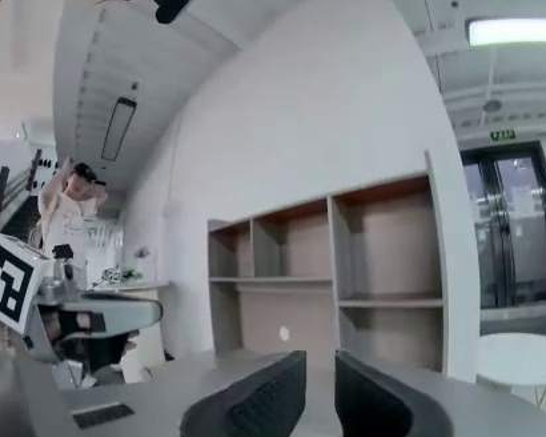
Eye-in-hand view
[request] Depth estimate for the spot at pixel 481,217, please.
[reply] 200.1 centimetres
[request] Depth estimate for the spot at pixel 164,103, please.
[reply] 211.5 centimetres
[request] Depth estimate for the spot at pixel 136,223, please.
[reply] 276.7 centimetres
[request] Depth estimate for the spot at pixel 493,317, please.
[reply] 150.7 centimetres
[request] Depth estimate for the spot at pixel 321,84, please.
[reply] 78.9 centimetres
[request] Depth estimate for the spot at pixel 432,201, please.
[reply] 43.3 centimetres
